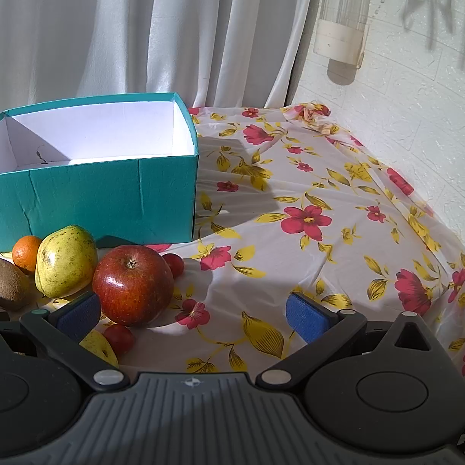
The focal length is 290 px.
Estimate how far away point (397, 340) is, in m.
0.062
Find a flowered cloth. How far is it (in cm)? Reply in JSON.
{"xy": [297, 209], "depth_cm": 38.1}
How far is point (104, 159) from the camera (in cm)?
44.6
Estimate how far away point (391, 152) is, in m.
0.456
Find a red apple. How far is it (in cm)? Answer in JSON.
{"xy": [132, 283], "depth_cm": 21.5}
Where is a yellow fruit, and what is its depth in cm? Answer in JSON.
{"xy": [94, 342], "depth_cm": 18.3}
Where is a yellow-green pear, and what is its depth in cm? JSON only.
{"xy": [66, 259], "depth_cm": 23.0}
